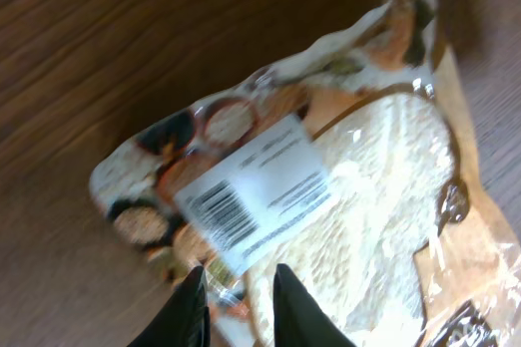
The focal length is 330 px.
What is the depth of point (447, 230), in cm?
16.1
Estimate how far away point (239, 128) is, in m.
0.110
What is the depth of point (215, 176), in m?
0.109
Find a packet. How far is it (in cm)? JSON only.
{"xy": [307, 173], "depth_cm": 11.8}
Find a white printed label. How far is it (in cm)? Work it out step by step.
Pixel: (260, 195)
Edge pixels: (204, 237), (318, 154)
Size in pixels = √((318 - 204)² + (237 - 154)²) = 141 px
Physical size ≈ 5.0 cm
Distance = focal length × physical size / size in pixels = 330 × 5.0 / 141 = 11.7 cm
